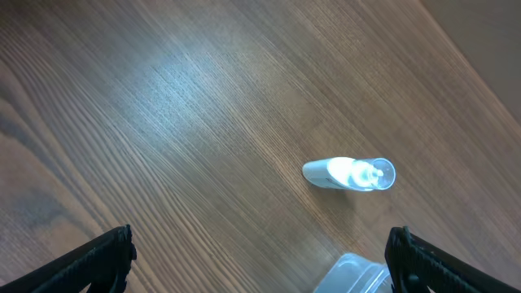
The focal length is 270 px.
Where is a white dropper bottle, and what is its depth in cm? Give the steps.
Pixel: (340, 172)
Opposite edges: (348, 188), (349, 158)
Size in the image = √((349 - 348)² + (188 - 158)²) = 30 px
Physical size ≈ 3.3 cm
Distance = focal length × physical size / size in the image = 270 × 3.3 / 30 = 29.7 cm
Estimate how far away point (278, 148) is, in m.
0.372
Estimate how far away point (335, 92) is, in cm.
40.0
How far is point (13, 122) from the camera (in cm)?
31.6
